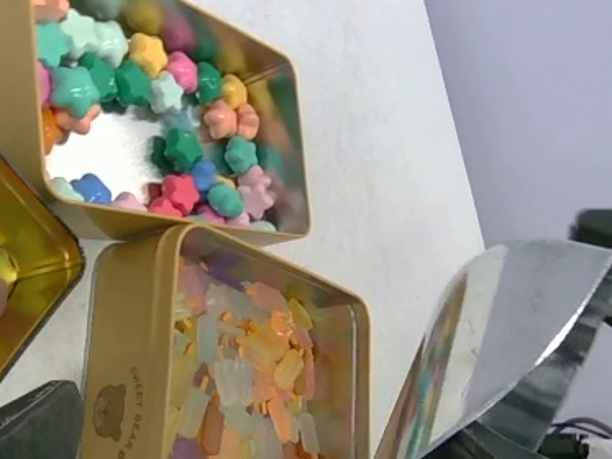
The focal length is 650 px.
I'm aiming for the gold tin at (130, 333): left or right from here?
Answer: Going by the photo, left.
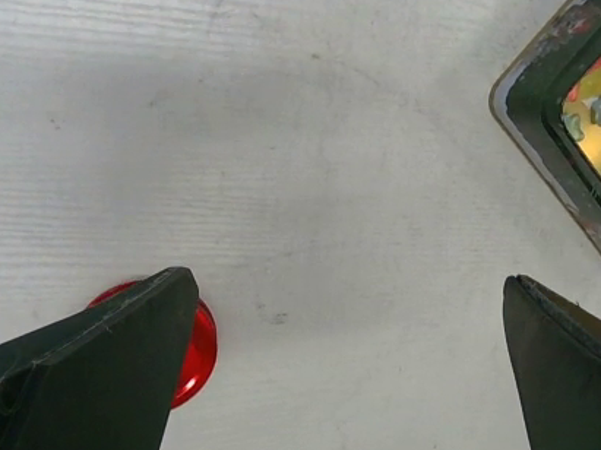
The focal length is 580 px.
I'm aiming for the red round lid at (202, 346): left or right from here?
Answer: Going by the photo, left.
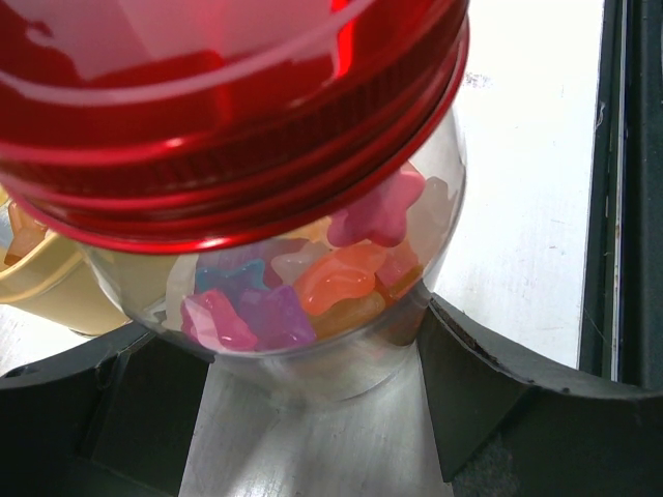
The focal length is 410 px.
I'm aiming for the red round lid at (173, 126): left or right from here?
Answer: Going by the photo, left.
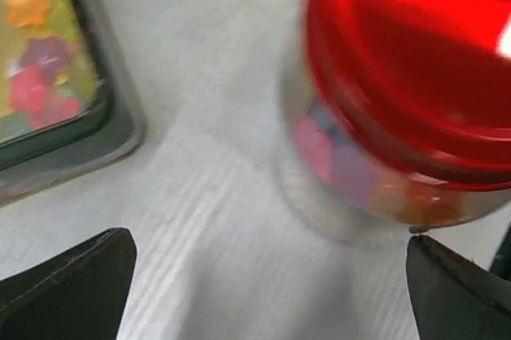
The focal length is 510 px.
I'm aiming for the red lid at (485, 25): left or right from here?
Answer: Going by the photo, right.
